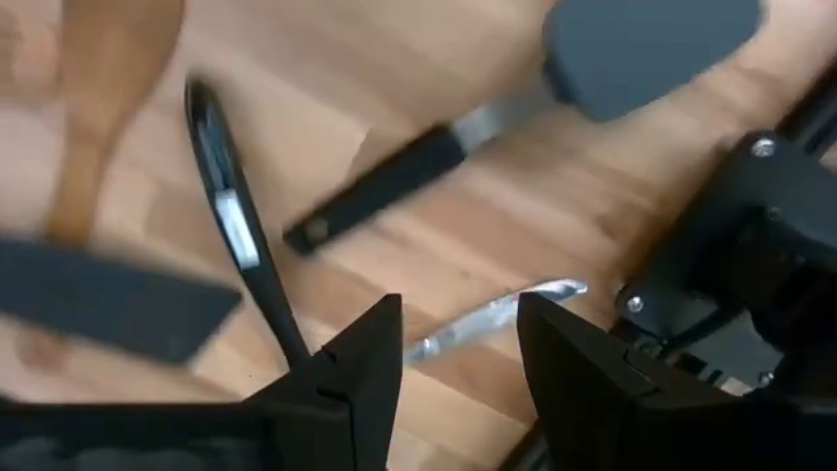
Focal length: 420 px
**please estimate depth for the black labelled handle at 432,156
(Unit: m)**
0.240

**Point the gripper at the wooden spoon at 120,33: going by the camera picture, up or down?**
up

**How far the fingers are from the silver metal utensil at 492,318 in m?**
0.171

**Is the arm lined up on the black labelled handle at 432,156, give or take 0.038 meters?**
yes

**Estimate how far from the lens the wooden spoon at 120,33 is. (Unit: m)**
0.231

**Is the wooden spoon at 120,33 on the gripper's right or left side?**
left

